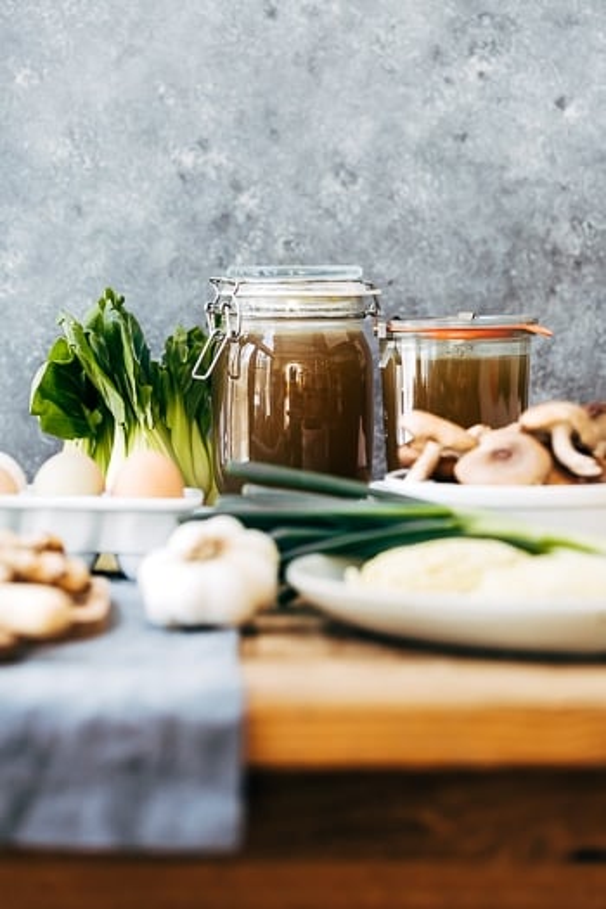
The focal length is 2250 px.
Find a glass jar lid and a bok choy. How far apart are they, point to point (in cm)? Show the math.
Glass jar lid: pixel (295, 291), depth ≈ 157.6 cm
Bok choy: pixel (125, 393), depth ≈ 162.2 cm
Gap in the image plane ≈ 14.1 cm
Depth gap = 162.2 - 157.6 = 4.6 cm
Distance = √(gap in the image plane² + depth gap²) = √(14.1² + 4.6²) = 14.8 cm
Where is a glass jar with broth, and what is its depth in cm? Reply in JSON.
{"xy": [291, 369], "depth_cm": 157.0}
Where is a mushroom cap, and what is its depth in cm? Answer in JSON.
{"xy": [504, 461], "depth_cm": 142.9}
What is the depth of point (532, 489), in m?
1.394
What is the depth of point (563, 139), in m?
1.771
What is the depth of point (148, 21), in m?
1.761
